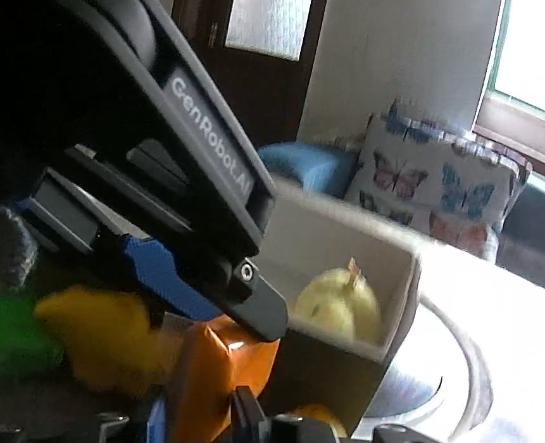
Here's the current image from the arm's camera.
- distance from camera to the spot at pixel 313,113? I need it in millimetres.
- Approx. 2202 mm
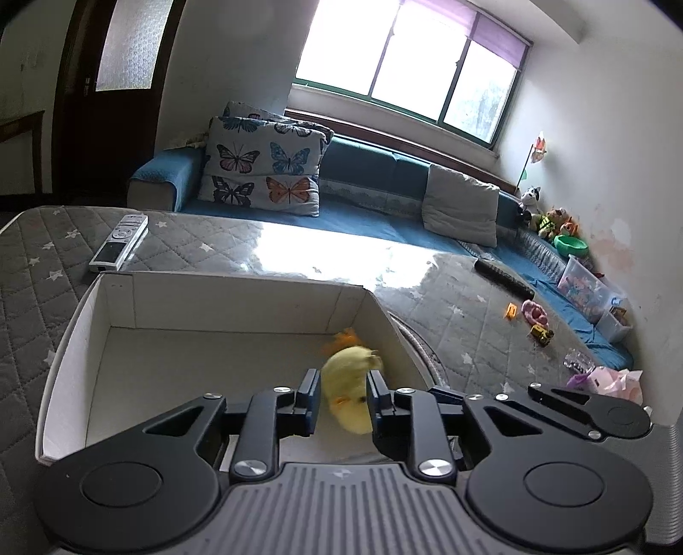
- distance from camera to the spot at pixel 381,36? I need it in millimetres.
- Approx. 1914 mm
